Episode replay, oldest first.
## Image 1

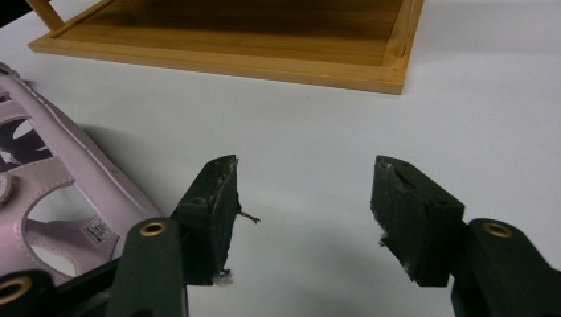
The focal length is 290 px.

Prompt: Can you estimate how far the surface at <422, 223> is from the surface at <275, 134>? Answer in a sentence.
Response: The distance of the surface at <275, 134> from the surface at <422, 223> is about 0.147 m.

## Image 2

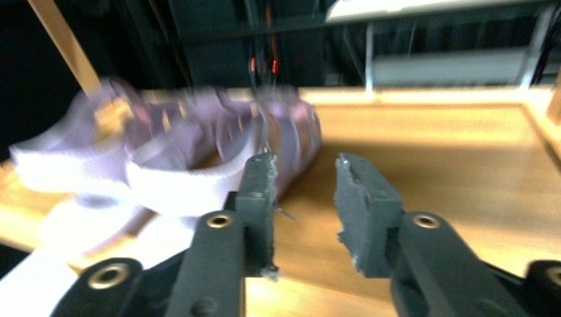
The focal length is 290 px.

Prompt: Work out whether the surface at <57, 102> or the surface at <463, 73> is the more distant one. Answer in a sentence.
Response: In this photo, of the surface at <57, 102> and the surface at <463, 73>, the more distant one is the surface at <463, 73>.

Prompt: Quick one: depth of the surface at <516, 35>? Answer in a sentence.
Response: The z-distance from the camera to the surface at <516, 35> is 1.388 m.

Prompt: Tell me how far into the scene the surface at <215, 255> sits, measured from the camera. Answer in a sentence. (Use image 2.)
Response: The z-distance from the camera to the surface at <215, 255> is 0.057 m.

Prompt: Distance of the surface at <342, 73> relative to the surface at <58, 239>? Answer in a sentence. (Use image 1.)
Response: The Euclidean distance from the surface at <58, 239> to the surface at <342, 73> measures 0.220 m.

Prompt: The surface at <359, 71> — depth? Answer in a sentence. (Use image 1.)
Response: Seen from the camera, the surface at <359, 71> lies at a depth of 0.223 m.

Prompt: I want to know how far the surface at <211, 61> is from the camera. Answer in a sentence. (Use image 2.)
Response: The surface at <211, 61> appears at a camera distance of 1.768 m.

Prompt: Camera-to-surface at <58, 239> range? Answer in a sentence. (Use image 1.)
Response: The surface at <58, 239> lies at roughly 0.166 m from the camera.

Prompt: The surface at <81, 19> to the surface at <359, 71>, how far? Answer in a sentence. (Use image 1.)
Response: The distance from the surface at <81, 19> to the surface at <359, 71> is 0.411 m.

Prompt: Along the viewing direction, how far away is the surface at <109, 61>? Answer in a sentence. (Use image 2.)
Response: From the lens, the surface at <109, 61> is about 1.383 m away.

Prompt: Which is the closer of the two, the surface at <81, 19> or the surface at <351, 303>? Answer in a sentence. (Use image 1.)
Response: For the surface at <81, 19> versus the surface at <351, 303>, closer to the camera is the surface at <351, 303>.

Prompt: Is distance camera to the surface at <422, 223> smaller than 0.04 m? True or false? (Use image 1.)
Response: false

